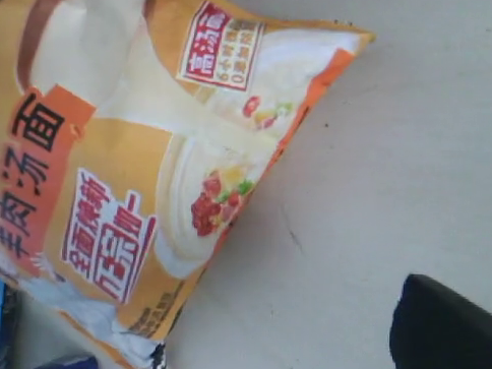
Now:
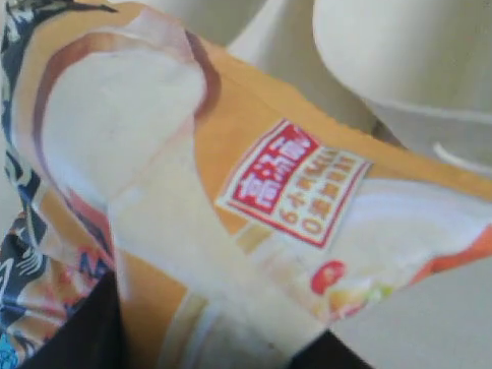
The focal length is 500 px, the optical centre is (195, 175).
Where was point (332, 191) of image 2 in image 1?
moved
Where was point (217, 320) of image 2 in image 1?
moved
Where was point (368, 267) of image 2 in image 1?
moved
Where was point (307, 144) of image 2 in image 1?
moved
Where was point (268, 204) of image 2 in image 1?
moved
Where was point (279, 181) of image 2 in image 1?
moved
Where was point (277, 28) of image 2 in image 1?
out of view
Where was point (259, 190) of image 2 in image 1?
moved
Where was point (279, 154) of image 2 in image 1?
moved
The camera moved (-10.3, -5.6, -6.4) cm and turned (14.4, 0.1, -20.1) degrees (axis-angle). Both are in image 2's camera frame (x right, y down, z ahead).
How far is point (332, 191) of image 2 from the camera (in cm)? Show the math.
Match in image 1: it moved, so can't triangulate
Depth by eye ≈ 8.2 cm
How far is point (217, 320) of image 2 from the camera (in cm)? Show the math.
Match in image 1: it moved, so can't triangulate
Depth by eye ≈ 7.7 cm
